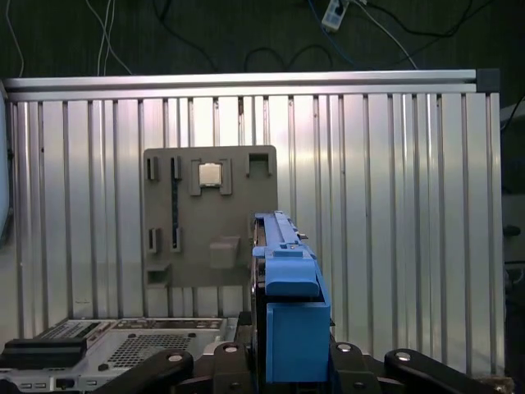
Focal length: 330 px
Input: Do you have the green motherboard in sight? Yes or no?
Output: no
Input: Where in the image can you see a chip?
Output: (211, 174)
